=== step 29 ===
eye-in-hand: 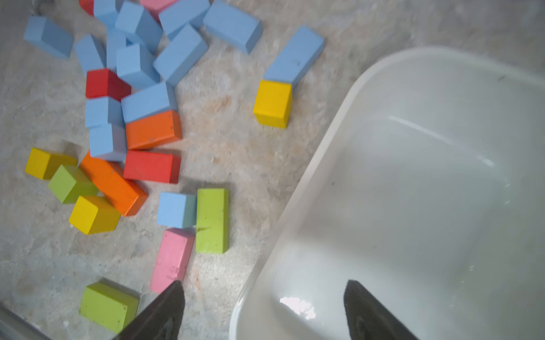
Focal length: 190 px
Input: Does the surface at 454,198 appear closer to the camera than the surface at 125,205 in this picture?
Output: yes
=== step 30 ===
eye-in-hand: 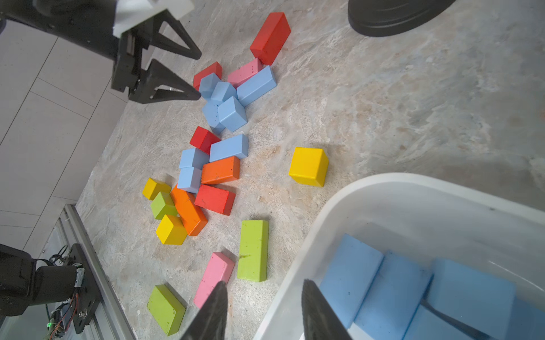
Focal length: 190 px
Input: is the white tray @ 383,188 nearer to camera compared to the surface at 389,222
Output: yes
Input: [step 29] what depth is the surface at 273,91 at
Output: 18.1 cm
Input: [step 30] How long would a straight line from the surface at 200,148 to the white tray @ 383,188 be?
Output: 24.8 cm
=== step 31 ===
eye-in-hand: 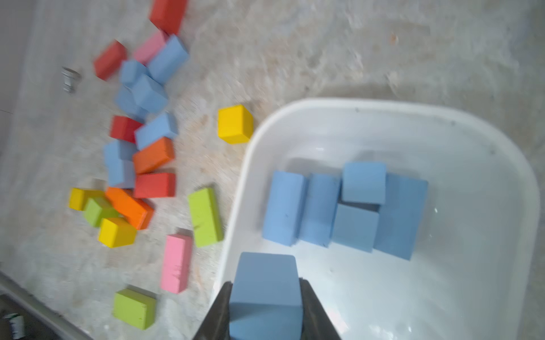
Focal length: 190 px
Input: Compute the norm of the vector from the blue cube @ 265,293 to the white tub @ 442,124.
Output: 13.6 cm
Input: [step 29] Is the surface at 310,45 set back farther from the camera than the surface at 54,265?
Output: no
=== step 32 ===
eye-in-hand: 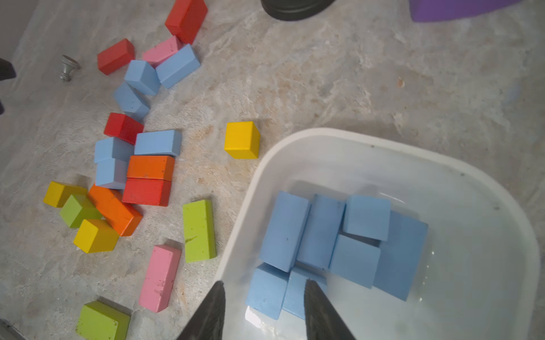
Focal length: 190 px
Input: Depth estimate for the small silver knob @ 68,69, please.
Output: 35.1 cm
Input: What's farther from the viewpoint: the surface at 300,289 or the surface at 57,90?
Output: the surface at 57,90
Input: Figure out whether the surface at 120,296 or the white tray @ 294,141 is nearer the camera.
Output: the white tray @ 294,141
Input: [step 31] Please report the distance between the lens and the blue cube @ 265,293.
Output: 7.6 cm
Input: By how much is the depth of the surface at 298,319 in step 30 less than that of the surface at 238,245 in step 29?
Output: 3.0 cm
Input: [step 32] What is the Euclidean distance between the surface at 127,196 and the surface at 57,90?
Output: 31.1 cm
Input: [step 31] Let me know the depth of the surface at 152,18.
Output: 27.6 cm
